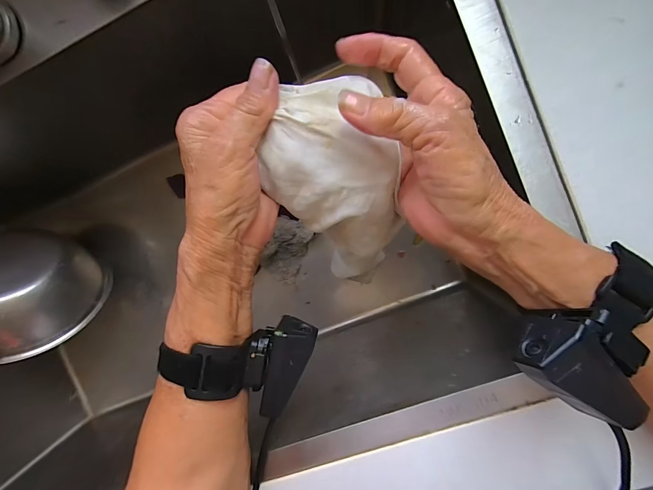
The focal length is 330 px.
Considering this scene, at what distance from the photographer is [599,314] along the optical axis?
16.8 centimetres

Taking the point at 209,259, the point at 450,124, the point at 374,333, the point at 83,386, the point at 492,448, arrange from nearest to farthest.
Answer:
the point at 450,124 < the point at 209,259 < the point at 492,448 < the point at 374,333 < the point at 83,386

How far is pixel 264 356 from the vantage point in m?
0.24

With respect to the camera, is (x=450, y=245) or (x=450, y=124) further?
(x=450, y=245)

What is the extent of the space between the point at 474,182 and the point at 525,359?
0.306 ft

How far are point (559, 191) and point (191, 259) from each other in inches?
9.54

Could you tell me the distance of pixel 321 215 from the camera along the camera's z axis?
0.776 feet

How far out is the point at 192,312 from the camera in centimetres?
21.0

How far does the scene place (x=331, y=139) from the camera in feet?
0.68

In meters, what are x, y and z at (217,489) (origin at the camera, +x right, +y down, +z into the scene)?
(-0.073, 0.163, 0.222)

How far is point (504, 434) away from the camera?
24.3 cm

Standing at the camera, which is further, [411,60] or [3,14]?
[3,14]

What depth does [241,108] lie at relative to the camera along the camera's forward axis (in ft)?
0.64

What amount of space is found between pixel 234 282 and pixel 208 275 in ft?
0.06

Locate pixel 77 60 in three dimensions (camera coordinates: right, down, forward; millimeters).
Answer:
(-315, -233, 421)

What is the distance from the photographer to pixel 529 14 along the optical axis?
1.292ft

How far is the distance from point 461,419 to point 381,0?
394 mm

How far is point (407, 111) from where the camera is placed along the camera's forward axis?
0.587ft

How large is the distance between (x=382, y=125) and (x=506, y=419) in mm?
225

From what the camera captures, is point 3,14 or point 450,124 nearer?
point 450,124

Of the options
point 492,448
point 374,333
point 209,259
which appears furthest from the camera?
point 374,333

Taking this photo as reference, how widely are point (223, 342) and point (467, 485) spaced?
0.688 ft

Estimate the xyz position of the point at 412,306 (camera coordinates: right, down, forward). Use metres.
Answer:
(0.112, 0.079, 0.429)
